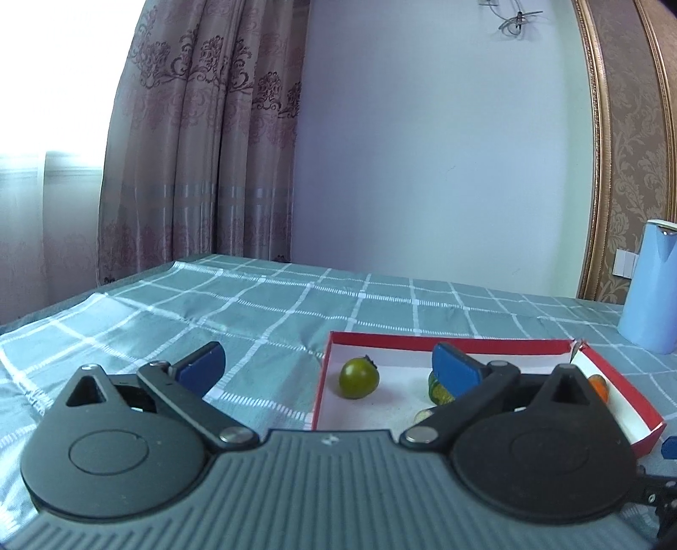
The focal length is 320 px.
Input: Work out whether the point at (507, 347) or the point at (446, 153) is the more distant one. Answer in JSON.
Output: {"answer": "point at (446, 153)"}
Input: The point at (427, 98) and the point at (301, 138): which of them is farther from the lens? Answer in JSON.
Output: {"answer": "point at (301, 138)"}
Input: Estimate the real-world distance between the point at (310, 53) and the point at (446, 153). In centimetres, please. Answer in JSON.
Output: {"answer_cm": 78}
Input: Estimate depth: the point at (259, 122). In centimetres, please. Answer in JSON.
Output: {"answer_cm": 116}
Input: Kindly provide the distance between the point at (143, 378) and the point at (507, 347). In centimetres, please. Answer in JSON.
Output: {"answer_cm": 35}
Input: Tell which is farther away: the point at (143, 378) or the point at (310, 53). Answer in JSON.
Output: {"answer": "point at (310, 53)"}
